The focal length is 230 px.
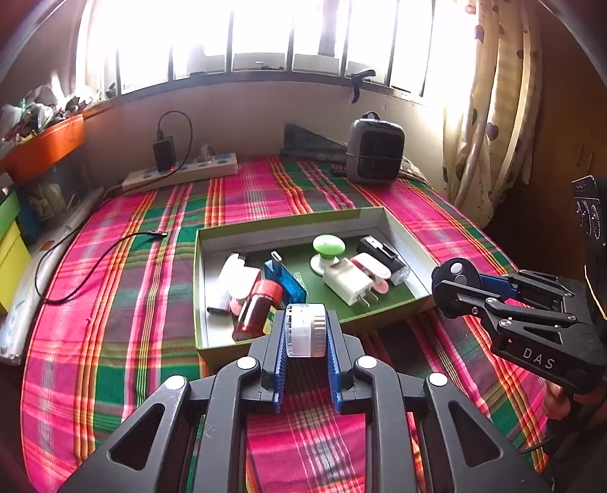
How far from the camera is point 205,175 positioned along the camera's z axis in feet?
1.387

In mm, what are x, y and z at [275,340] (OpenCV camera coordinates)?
(-12, 35, 94)

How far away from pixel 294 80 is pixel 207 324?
54.2cm

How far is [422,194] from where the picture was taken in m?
0.456

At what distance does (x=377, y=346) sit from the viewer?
19.4 centimetres

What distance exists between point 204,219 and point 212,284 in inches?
5.04

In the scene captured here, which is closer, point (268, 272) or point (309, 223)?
point (268, 272)

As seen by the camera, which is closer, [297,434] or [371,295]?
[297,434]

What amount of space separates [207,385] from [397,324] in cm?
19.1

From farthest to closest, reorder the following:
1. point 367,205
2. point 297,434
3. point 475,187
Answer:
point 475,187 → point 367,205 → point 297,434

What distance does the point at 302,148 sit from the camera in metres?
0.532

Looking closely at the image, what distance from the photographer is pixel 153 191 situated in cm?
38.7

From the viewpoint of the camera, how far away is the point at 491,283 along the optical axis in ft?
0.455

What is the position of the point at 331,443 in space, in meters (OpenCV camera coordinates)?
(0.020, 0.134, 0.129)

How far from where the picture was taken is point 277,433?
0.133 metres

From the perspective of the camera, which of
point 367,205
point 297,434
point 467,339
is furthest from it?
point 367,205

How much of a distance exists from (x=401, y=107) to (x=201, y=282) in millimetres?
680

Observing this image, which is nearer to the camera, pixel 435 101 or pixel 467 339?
pixel 467 339

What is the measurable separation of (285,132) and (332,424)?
22.56 inches

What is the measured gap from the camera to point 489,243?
33.9cm

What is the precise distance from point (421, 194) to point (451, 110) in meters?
0.308

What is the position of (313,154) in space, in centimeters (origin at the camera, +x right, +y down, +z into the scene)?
(2.4, -25.2, 53.0)

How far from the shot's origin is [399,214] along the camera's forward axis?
1.218 ft
